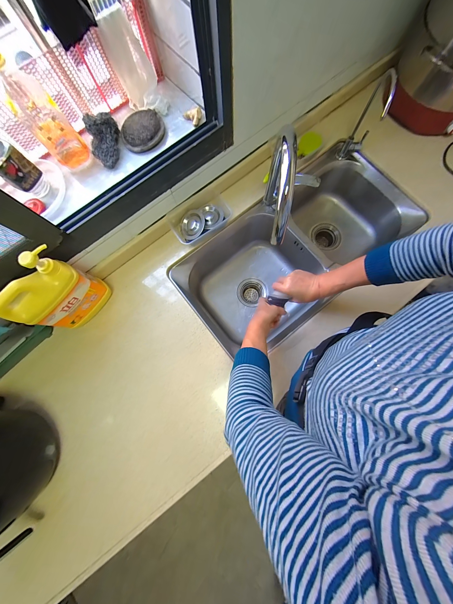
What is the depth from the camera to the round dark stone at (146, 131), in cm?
54.8
